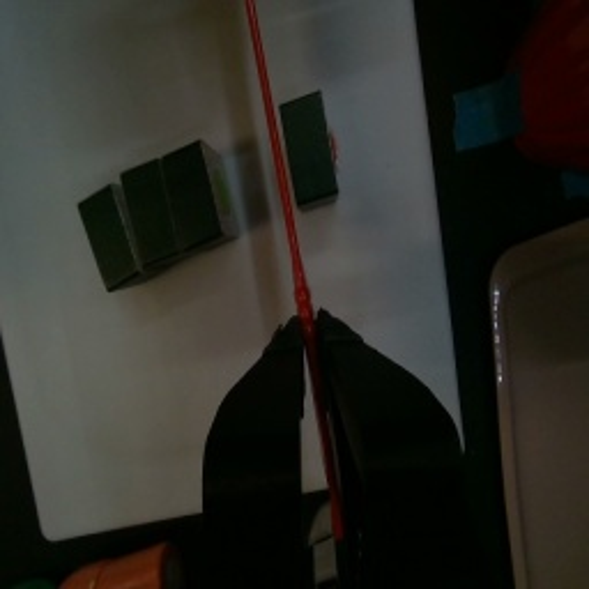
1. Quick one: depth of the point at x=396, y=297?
21 centimeters from the camera.
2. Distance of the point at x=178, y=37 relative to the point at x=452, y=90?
Straight line: 16 centimeters.
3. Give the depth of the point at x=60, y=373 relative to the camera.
The depth is 22 centimeters.
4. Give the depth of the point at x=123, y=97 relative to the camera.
I'd say 21 centimeters.
